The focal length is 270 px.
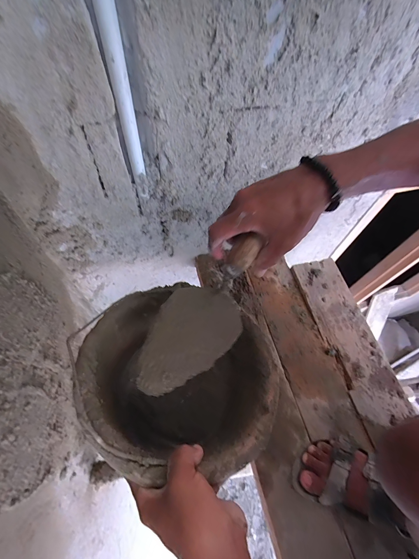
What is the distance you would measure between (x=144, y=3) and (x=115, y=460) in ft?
1.51

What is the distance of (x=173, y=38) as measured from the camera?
30.8 cm

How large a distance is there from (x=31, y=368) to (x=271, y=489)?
461 millimetres

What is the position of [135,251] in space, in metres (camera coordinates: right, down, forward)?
(-0.173, -0.066, 0.619)

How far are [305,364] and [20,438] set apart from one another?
52.0 cm

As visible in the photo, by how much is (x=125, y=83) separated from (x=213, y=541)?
19.02 inches

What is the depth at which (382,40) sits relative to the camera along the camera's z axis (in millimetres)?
370

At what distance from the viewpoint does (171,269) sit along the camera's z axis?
28.56 inches

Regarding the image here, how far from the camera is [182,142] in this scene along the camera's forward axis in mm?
425

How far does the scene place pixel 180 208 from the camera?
0.55m

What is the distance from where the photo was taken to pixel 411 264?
1.33m

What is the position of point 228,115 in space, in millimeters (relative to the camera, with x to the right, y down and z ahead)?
(29, -250, 406)

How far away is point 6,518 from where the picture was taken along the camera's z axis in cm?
29.5

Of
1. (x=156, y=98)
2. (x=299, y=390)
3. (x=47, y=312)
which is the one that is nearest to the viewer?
(x=156, y=98)

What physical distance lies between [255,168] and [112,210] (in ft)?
0.94

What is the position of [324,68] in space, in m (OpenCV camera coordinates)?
(0.163, -0.301, 0.379)

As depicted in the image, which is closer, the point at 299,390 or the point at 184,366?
the point at 184,366

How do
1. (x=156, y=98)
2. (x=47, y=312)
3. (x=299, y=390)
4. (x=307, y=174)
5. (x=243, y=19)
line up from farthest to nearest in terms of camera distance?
1. (x=299, y=390)
2. (x=47, y=312)
3. (x=156, y=98)
4. (x=243, y=19)
5. (x=307, y=174)

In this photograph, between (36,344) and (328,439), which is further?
(328,439)

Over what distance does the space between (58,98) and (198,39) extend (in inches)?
7.25

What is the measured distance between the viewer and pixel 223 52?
329 mm

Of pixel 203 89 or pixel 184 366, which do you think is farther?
pixel 203 89

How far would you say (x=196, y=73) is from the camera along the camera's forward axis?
0.34 m
